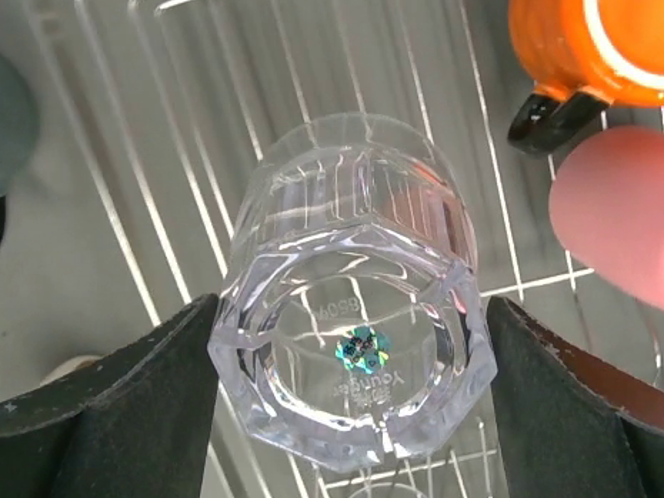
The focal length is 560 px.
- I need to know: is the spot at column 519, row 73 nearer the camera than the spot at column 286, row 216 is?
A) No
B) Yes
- A
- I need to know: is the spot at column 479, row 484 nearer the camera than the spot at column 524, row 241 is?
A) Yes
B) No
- B
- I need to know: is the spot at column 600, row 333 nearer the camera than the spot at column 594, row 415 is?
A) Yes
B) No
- B
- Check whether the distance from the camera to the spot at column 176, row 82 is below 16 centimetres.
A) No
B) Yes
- A
